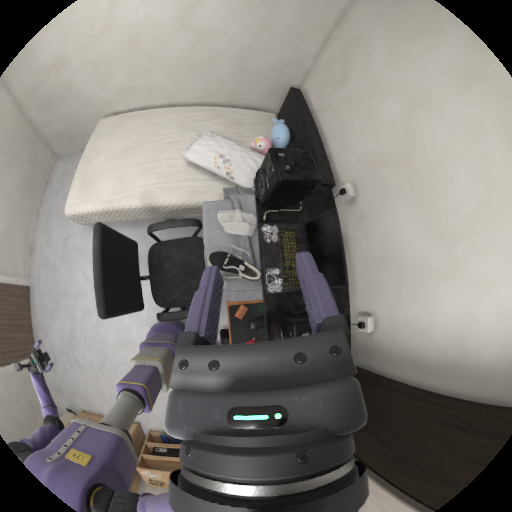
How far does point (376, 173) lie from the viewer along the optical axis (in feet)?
2.561

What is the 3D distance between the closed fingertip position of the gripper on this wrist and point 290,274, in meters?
0.803

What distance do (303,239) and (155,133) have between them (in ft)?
5.126

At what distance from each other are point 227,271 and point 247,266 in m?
0.116

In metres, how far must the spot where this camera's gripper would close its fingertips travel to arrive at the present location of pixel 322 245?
0.786

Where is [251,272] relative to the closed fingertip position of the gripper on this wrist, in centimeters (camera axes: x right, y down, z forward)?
(-2.5, 7.7, 84.1)

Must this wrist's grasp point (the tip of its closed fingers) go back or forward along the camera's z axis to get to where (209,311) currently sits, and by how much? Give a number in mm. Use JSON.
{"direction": "back", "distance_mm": 33}

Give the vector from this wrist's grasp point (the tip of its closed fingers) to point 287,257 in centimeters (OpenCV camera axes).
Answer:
(15.5, -0.1, 79.4)

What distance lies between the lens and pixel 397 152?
2.032 ft

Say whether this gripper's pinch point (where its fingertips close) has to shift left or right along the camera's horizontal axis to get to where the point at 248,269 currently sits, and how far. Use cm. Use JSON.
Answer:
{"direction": "left", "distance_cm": 4.0}

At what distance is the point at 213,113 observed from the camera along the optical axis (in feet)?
4.757

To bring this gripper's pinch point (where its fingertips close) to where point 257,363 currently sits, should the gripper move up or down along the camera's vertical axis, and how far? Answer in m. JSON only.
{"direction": "down", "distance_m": 0.029}

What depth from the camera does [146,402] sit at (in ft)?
1.636

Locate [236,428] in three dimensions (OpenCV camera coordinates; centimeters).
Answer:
(-0.6, 5.2, 4.0)

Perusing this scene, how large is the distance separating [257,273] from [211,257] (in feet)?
0.805

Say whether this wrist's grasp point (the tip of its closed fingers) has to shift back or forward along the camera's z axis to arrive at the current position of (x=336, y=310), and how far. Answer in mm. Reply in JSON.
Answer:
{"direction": "back", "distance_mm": 49}

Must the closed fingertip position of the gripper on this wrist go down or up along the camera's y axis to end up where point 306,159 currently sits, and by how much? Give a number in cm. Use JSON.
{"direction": "up", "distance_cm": 44.5}

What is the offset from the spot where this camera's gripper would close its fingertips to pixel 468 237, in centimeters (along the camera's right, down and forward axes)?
(75.3, -7.4, 22.4)

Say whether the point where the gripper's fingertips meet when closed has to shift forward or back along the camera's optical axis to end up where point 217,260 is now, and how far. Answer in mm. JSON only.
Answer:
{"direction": "forward", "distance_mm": 758}

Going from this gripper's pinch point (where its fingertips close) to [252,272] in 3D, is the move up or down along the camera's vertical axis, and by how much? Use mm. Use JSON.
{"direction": "down", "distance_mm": 77}
